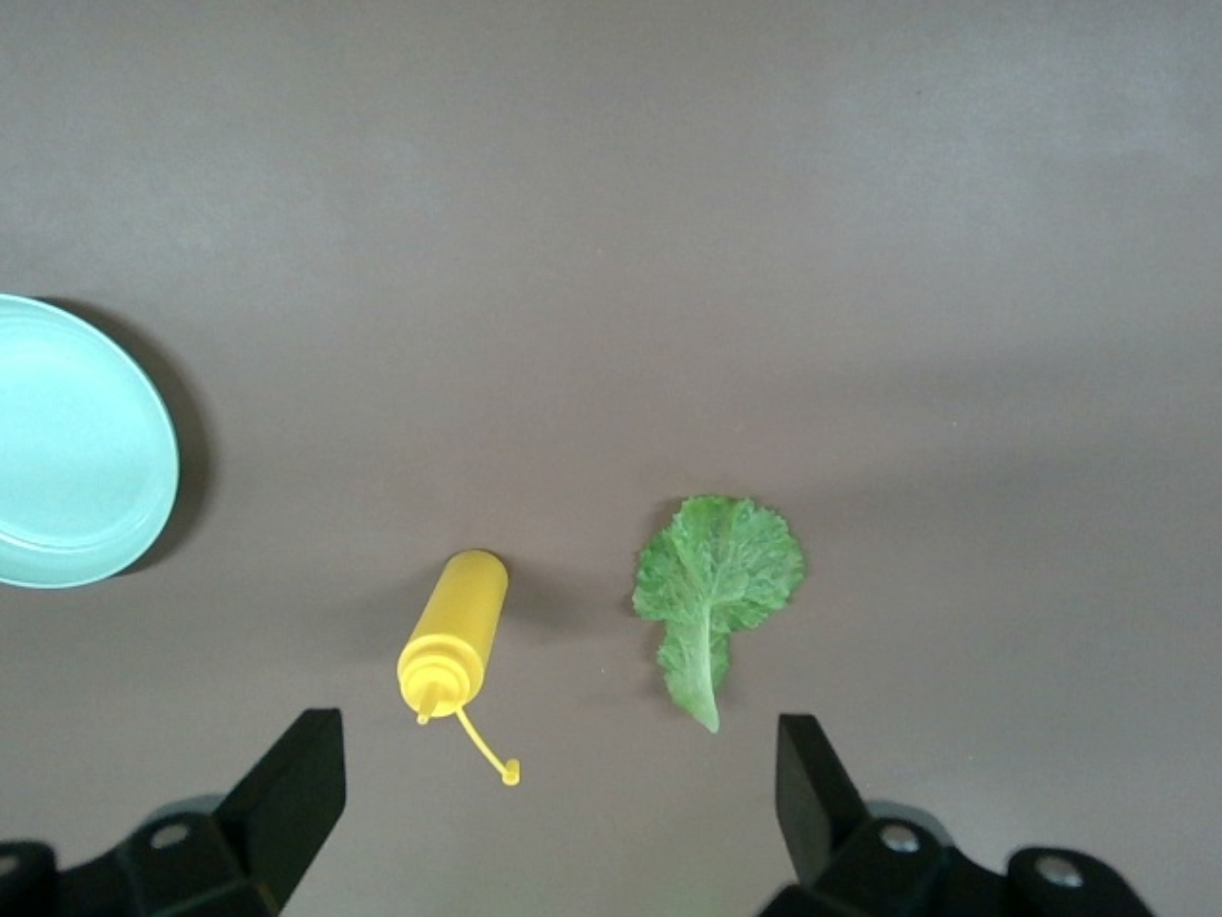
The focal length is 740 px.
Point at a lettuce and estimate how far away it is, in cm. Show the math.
Pixel: (715, 585)
Edge pixels: (662, 672), (756, 505)
Span in pixels = √((756 - 662)² + (672 - 505)²) = 192 px
Physical span ≈ 14.2 cm
Distance = focal length · physical span / span in pixels = 740 · 14.2 / 192 = 54.7 cm
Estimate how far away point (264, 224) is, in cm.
47.2
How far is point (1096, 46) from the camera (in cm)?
46.1
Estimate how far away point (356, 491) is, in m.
0.519
